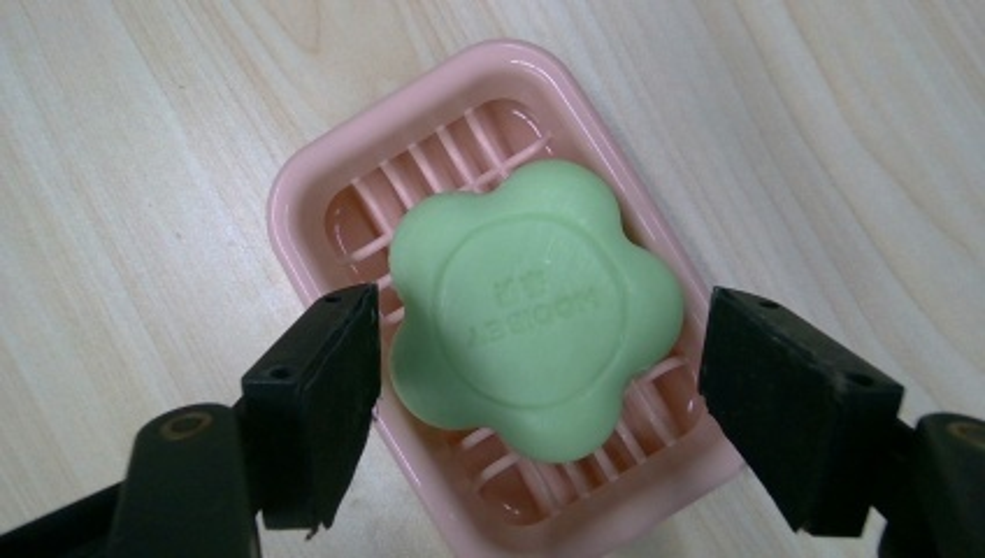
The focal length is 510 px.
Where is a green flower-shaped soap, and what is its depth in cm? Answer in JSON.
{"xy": [535, 305], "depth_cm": 10.1}
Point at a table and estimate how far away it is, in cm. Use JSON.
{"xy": [140, 140], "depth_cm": 15.9}
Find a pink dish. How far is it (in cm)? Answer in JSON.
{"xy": [305, 184], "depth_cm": 12.3}
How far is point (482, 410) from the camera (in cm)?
10.3
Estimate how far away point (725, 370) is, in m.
0.09
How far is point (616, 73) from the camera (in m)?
0.15
